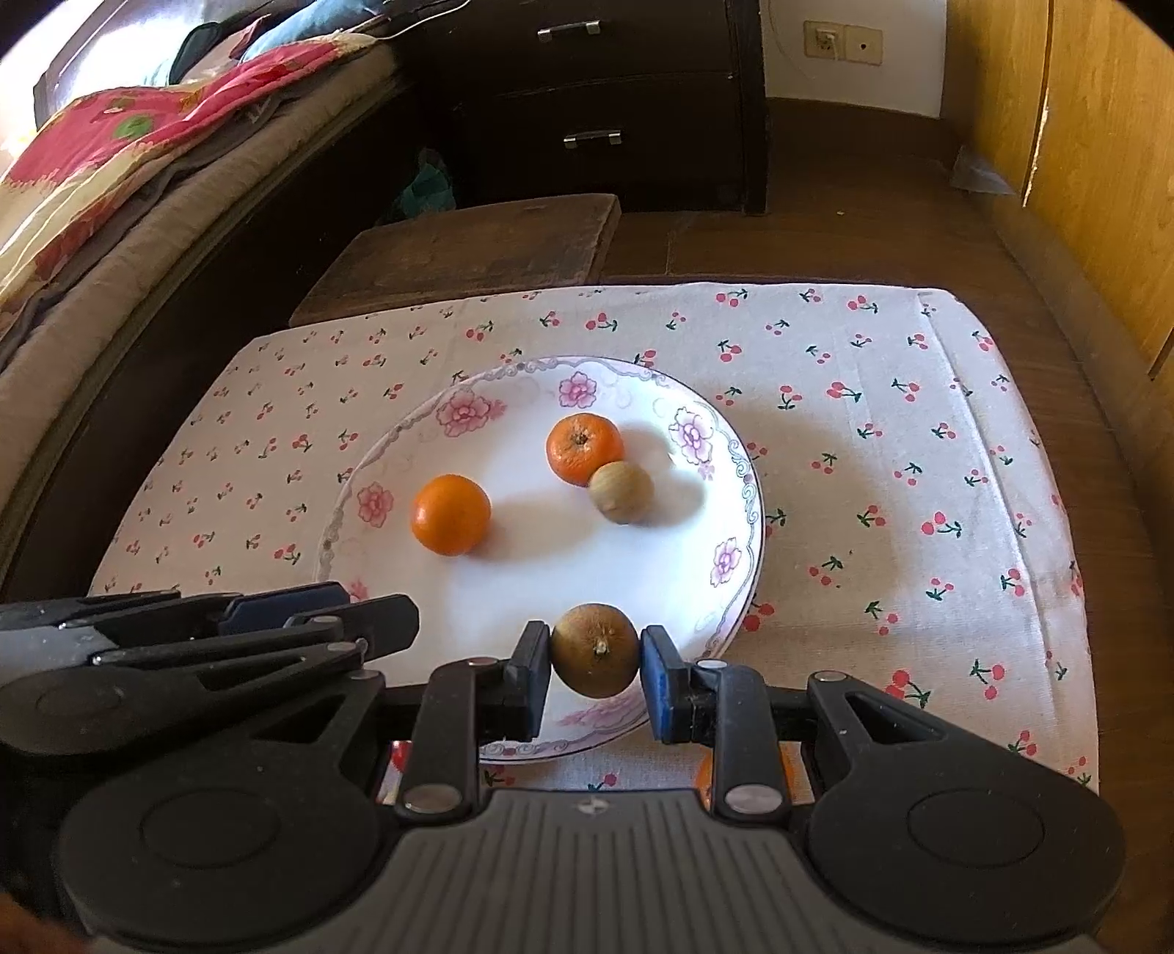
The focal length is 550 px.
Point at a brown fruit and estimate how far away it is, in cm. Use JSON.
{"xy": [593, 641], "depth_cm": 13.2}
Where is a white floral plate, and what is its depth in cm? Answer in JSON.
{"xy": [682, 571], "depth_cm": 21.3}
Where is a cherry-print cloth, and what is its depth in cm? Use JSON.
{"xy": [919, 564], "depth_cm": 20.0}
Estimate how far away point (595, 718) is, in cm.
17.0
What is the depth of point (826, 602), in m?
0.202
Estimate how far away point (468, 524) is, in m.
0.230
